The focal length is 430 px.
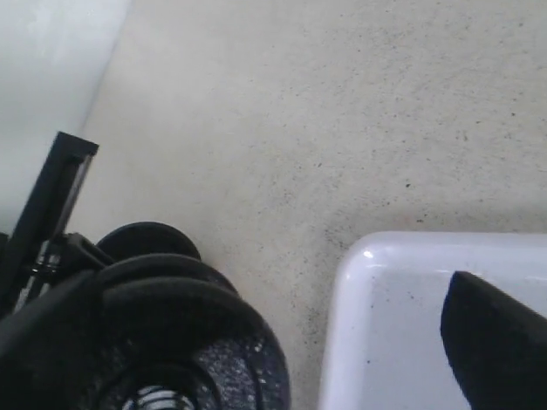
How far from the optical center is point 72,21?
0.718 m

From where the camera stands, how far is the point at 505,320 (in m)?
0.093

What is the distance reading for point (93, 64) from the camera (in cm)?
76.5

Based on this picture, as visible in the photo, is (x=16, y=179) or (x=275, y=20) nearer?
(x=275, y=20)

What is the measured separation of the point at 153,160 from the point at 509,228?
41.7 cm

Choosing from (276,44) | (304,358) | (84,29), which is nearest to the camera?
(304,358)

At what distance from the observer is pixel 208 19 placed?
1.623 ft

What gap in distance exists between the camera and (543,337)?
0.085 m

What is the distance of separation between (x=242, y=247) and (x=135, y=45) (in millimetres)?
512

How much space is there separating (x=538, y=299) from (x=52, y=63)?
2.565 feet

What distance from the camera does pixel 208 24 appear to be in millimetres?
493

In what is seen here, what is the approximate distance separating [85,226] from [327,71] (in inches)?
18.95

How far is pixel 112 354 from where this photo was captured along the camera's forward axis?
0.416ft

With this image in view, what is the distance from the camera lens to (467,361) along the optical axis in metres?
0.109

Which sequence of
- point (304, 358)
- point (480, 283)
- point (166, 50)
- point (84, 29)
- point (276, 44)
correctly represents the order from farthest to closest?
point (84, 29)
point (166, 50)
point (276, 44)
point (304, 358)
point (480, 283)

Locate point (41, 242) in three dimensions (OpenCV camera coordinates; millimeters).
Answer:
(-103, 16, 194)

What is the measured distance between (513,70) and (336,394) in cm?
18.0

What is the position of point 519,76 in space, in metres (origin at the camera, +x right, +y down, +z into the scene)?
(0.113, -0.059, 0.197)

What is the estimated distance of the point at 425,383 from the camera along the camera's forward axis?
196mm

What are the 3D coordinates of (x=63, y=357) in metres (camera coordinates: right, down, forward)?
(-0.050, 0.036, 0.104)

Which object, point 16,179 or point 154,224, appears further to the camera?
point 16,179

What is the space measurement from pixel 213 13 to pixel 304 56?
212 millimetres

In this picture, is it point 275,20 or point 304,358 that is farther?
point 275,20
